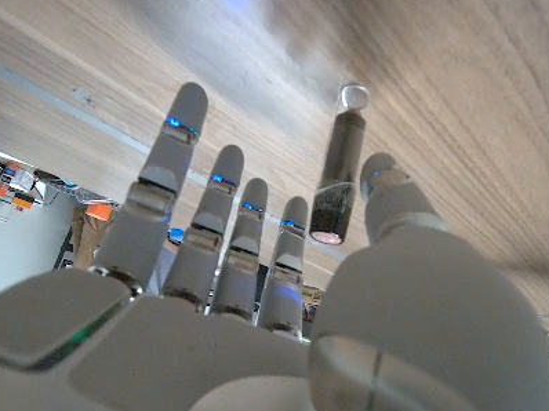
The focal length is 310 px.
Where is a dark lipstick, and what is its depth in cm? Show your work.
Position in the image: (335, 170)
Edges: (324, 243), (359, 86)
Size in the image = √((359 − 324)² + (243 − 86)²) = 161 px
Physical size ≈ 8.0 cm
Distance from the camera = focal length × physical size / size in the image = 310 × 8.0 / 161 = 15.4 cm
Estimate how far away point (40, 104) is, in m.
0.266
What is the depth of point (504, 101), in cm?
14.3
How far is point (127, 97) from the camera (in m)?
0.221
